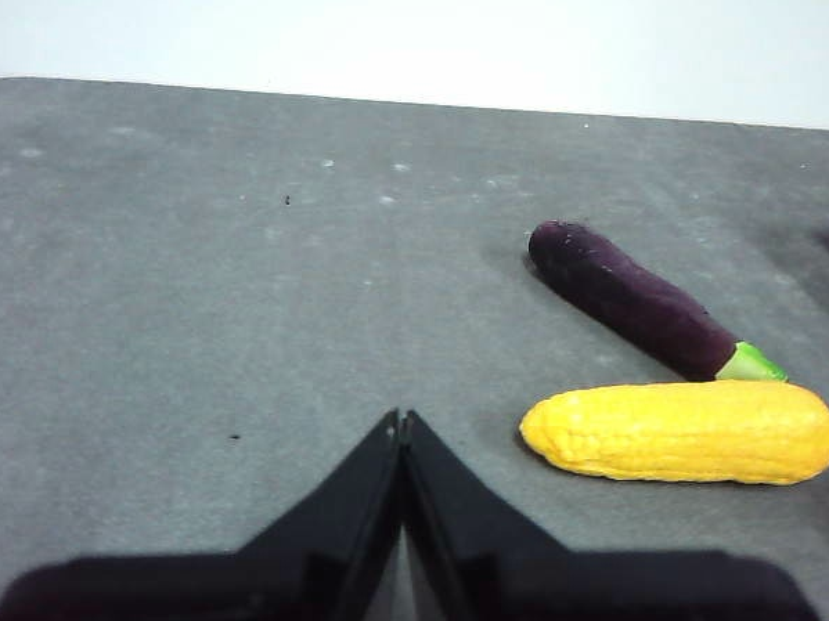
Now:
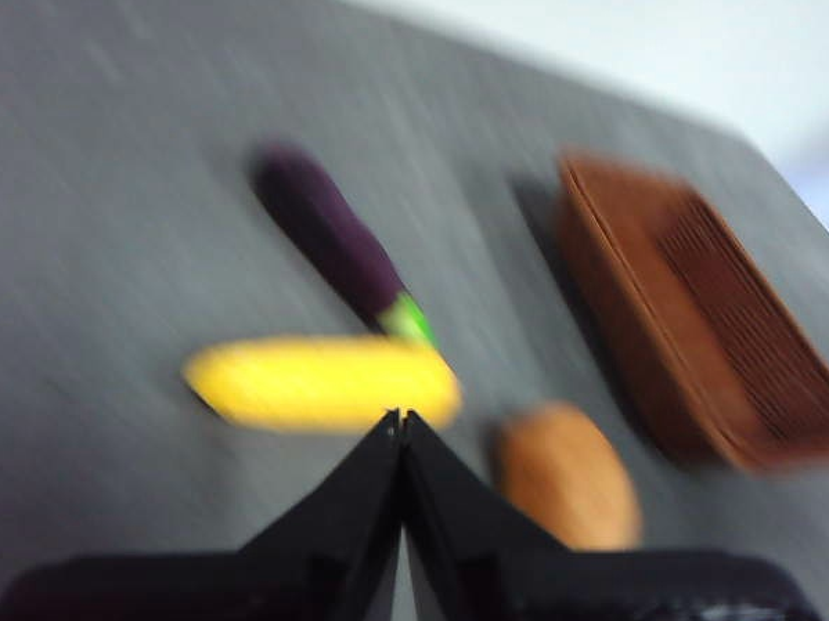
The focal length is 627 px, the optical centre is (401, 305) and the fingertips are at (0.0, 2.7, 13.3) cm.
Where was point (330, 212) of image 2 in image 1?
[616, 266]
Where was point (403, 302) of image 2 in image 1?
[739, 347]
